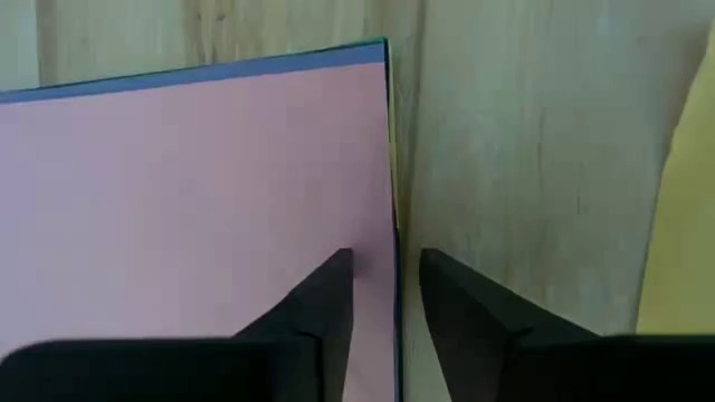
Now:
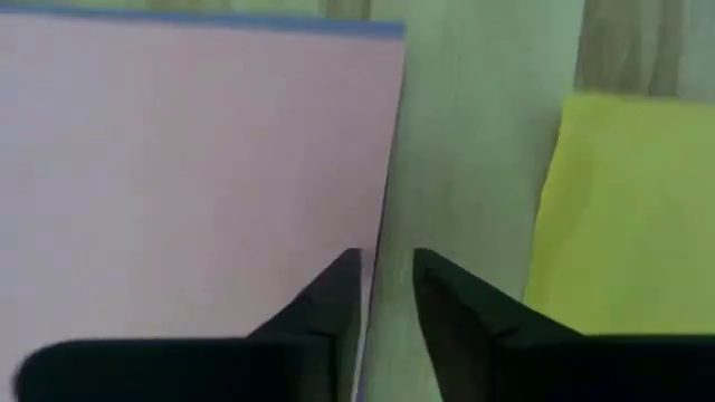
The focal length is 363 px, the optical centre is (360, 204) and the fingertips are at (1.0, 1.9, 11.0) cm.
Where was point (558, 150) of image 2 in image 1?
[696, 85]
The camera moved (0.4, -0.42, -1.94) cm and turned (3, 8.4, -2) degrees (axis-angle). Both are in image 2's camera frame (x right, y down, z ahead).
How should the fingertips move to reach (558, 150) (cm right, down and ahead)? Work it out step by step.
In image 1: (696, 85)
Lens distortion: small
Corrected for the turn = (696, 85) rotated by (-3, -8.4, 2) degrees = (608, 127)
Disparity in x = 608 - 558 = 50 px
Pixels from centre = 608 - 360 = 248 px
Depth = (focal length × move right - pixels from centre × move ahead) / disparity = (363 × 0.4 - 248 × (-1.94)) / 50 = (145.2 - (-481.12)) / 50 = 626.32 / 50 = 12.5 cm
Right of the camera = (x - centre x) × depth / focal length = (558 - 360) × 12.5 / 363 = 6.8 cm
Down from the camera = (y - centre y) × depth / focal length = (150 - 204) × 12.5 / 363 = -1.9 cm
From the fingertips = (right, down, depth) - fingertips = (6.8, -1.9, 12.5) - (1.0, 1.9, 11.0) = (5.8, -3.8, 1.5) cm
Would the fingertips close on that exact spot? no
